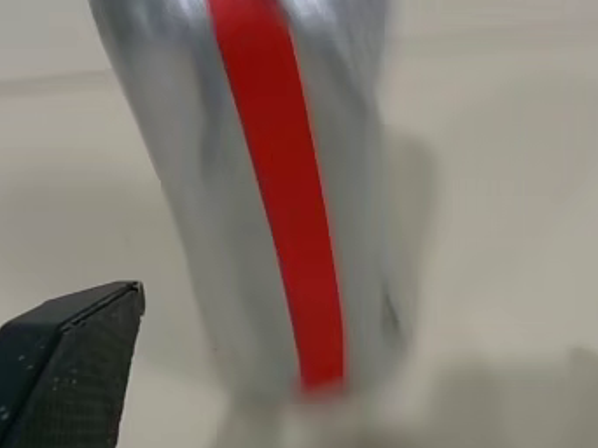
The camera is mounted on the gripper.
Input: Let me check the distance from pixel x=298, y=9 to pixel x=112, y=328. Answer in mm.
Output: 49 millimeters or so.
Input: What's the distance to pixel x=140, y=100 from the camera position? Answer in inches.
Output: Somewhere near 4.1 inches.
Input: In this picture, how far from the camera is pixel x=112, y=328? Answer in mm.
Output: Roughly 91 millimeters.
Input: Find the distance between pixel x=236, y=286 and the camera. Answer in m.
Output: The camera is 0.123 meters from pixel x=236, y=286.
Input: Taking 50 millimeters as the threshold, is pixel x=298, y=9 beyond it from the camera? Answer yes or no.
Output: yes
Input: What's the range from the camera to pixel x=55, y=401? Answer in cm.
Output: 7.1 centimeters, roughly.
